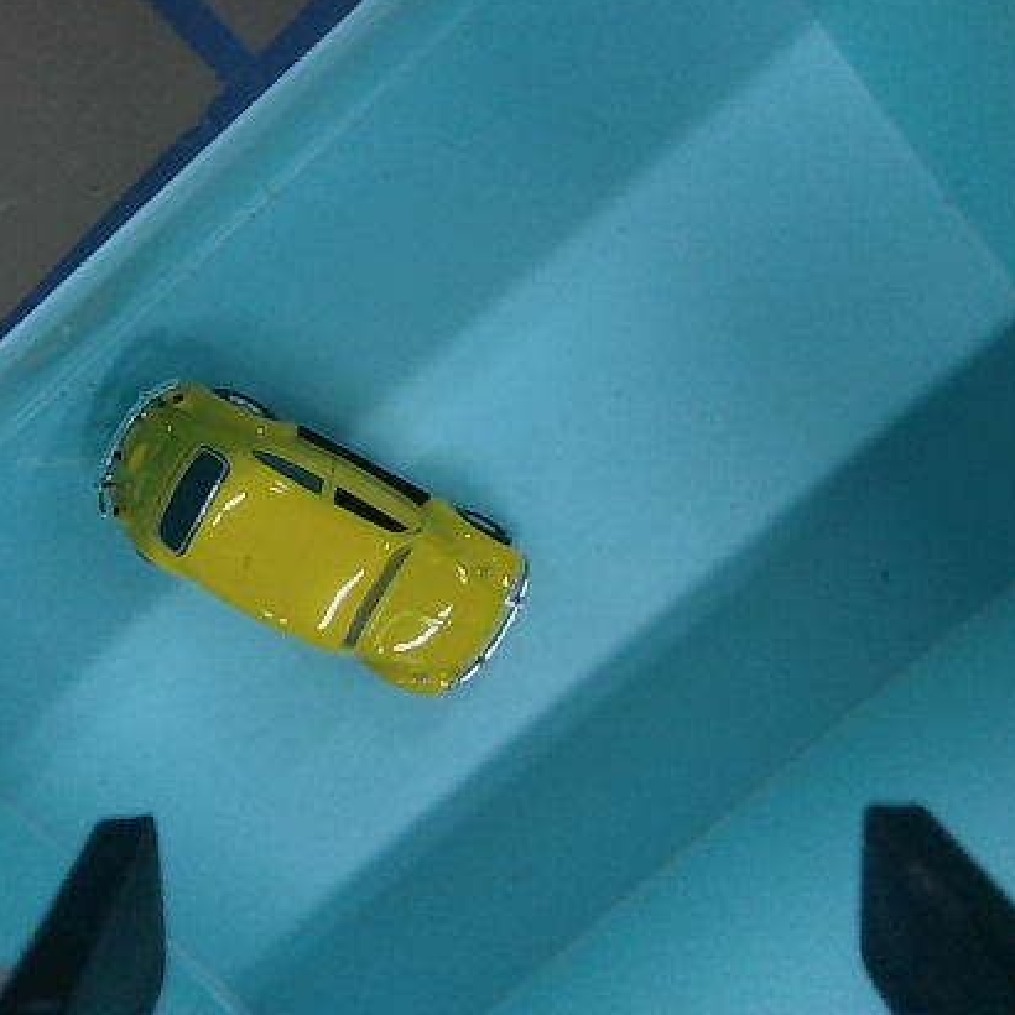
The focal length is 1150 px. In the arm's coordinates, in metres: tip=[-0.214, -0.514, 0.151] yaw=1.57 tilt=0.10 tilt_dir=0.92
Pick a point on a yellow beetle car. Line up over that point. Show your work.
Yellow beetle car: pixel (241, 501)
Where the gripper would land: (426, 567)
Gap right in the image: about -0.044 m
Gap up in the image: about 0.021 m
Image right, in the arm's axes = (cos(yaw), sin(yaw)) = (cos(1.57), sin(1.57)) = (0.001, 1.000)
Image up, in the arm's axes = (-sin(yaw), cos(yaw)) = (-1.000, 0.001)
Move = gap right * image right + gap up * image up = -0.044 * (0.001, 1.000) + 0.021 * (-1.000, 0.001) = (-0.021, -0.044) m
Target = tip + move = (-0.214, -0.514) + (-0.021, -0.044) = (-0.235, -0.558) m
Distance to move = sqrt((-0.021)^2 + (-0.044)^2) = 0.049 m
Lined up to begin with (within 0.02 m)? 0.049 >= 0.02, so no
